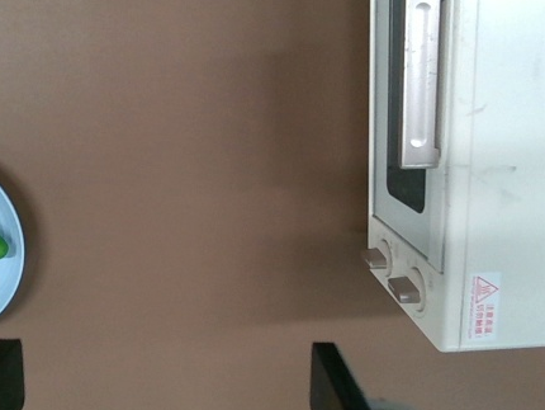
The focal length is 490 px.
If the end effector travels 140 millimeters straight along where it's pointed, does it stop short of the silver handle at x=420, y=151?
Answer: yes
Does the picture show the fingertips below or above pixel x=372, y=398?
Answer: above
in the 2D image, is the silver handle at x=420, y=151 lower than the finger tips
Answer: no
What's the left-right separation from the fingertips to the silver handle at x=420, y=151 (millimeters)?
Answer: right 162 millimeters
